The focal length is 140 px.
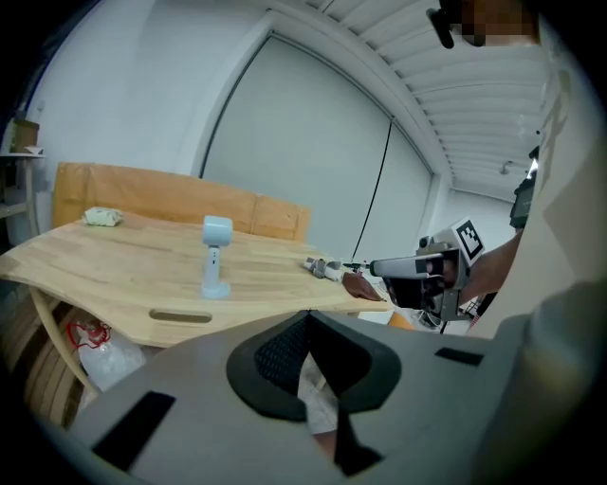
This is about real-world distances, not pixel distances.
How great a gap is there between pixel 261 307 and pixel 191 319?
0.15 m

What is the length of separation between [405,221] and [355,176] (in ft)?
5.00

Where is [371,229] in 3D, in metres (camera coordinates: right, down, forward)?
(0.908, -0.164, 1.864)

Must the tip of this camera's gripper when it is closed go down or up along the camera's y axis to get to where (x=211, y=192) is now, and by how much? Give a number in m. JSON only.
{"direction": "up", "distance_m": 0.342}

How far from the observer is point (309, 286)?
0.47 metres

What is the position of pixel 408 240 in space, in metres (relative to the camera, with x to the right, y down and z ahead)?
(2.076, -0.030, 2.530)

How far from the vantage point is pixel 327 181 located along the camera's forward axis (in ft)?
4.42

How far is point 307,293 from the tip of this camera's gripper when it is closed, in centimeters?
33.6

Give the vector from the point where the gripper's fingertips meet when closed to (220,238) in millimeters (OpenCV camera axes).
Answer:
(-174, -60, 148)

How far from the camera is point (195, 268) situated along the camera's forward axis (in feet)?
1.16

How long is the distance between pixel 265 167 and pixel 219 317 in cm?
112.0

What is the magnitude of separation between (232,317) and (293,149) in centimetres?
127.6

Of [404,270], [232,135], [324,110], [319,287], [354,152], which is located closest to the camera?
[404,270]

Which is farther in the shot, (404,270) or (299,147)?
(299,147)

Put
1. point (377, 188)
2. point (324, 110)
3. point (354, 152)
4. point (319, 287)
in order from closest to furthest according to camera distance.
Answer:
point (319, 287) → point (324, 110) → point (354, 152) → point (377, 188)

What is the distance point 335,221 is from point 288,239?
2.214ft

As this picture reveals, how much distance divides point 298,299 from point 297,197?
3.422 ft

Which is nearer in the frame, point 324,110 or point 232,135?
point 232,135

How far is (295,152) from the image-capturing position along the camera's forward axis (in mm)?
1124

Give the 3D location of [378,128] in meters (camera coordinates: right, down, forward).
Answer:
(0.939, -1.448, 1.427)

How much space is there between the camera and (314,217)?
1.40 metres

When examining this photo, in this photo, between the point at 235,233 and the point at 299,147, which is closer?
the point at 235,233

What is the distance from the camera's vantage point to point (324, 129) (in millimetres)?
1160

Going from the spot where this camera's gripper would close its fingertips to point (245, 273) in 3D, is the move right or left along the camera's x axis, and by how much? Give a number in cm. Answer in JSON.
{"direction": "left", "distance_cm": 19.8}

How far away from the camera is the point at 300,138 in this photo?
3.598 feet

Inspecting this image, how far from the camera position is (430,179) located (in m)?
2.43

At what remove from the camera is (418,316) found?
179.3 centimetres
